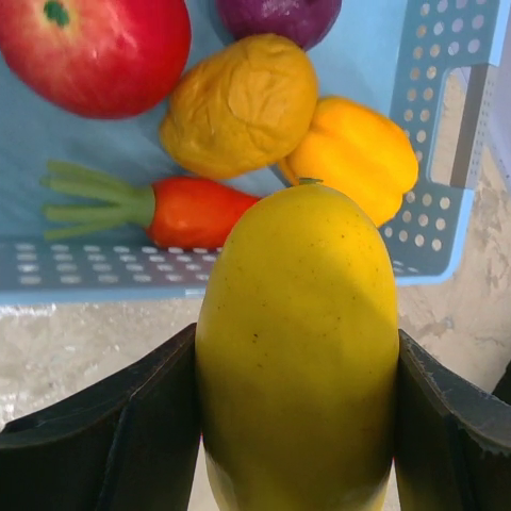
**Question:** Is the gripper more to the left than the red fruit at (95, 52) is? Answer yes or no.
**Answer:** no

**Question:** If the end effector travels 4 centimetres straight along where it's pointed, does it stop short of the red fruit at (95, 52)? Answer yes or no.
**Answer:** yes

**Question:** The gripper tips — how far from the yellow fruit at (298, 313)? Roughly is fine. Spell it out.
**Answer:** five centimetres

